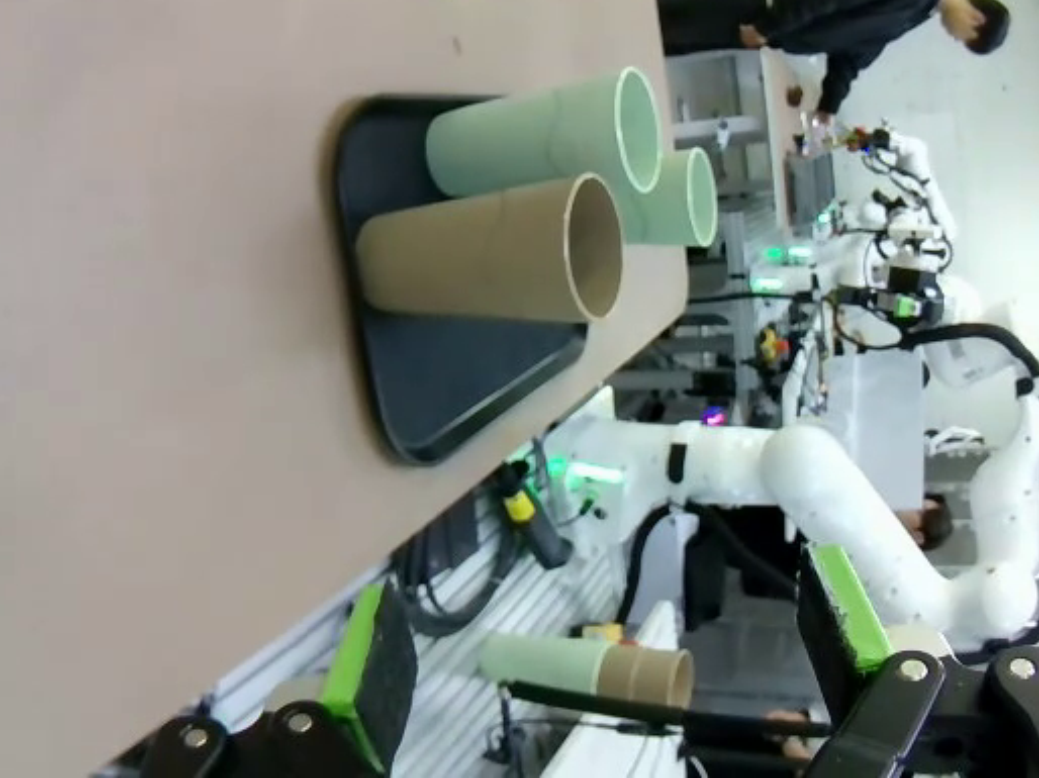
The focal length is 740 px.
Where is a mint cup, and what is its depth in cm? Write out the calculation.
Location: (676, 213)
Opposite edges: (666, 156), (666, 243)
Span in pixels = 243 - 156 = 87 px
True span ≈ 7.5 cm
Distance = focal length * true span / span in pixels = 740 * 7.5 / 87 = 63.8 cm
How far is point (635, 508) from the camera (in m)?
1.023
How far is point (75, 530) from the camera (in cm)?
27.8
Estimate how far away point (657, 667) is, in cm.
74.7
